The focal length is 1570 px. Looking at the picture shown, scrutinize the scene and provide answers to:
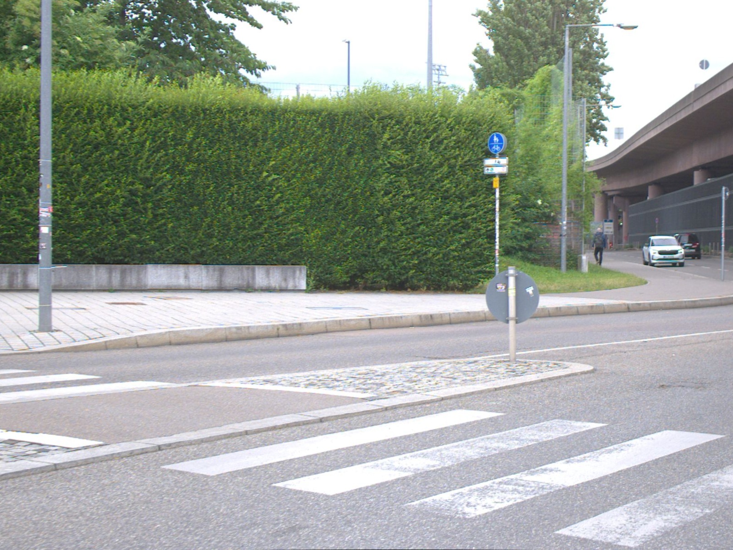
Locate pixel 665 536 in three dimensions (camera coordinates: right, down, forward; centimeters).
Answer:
(153, 133, 803)

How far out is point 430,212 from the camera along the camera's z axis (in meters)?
31.3

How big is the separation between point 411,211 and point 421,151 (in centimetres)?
123

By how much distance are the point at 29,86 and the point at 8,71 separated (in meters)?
2.01

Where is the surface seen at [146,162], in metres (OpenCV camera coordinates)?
(-4.09, -2.08, 29.19)

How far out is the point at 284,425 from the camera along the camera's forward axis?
39.2 feet

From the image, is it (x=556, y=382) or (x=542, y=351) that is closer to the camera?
(x=556, y=382)

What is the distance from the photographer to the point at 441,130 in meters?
31.3

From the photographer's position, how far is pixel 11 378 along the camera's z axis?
51.1ft

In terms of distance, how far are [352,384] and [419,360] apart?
326 centimetres

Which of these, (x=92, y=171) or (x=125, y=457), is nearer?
(x=125, y=457)

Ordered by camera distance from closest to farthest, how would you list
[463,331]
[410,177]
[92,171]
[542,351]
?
[542,351]
[463,331]
[92,171]
[410,177]

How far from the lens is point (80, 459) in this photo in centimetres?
1004

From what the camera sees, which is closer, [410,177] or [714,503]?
[714,503]

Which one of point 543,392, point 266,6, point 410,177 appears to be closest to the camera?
point 543,392

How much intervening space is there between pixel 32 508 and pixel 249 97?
22005 millimetres

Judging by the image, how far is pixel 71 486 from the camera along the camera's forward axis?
30.8 feet

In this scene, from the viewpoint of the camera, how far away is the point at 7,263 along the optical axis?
28.4 m

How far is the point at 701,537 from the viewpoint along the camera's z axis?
7971 mm

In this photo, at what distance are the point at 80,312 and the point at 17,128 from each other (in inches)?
260

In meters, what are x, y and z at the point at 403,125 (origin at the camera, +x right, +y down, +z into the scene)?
(0.73, -2.92, 30.95)

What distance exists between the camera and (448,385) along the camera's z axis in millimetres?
14918

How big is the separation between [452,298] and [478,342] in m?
8.19
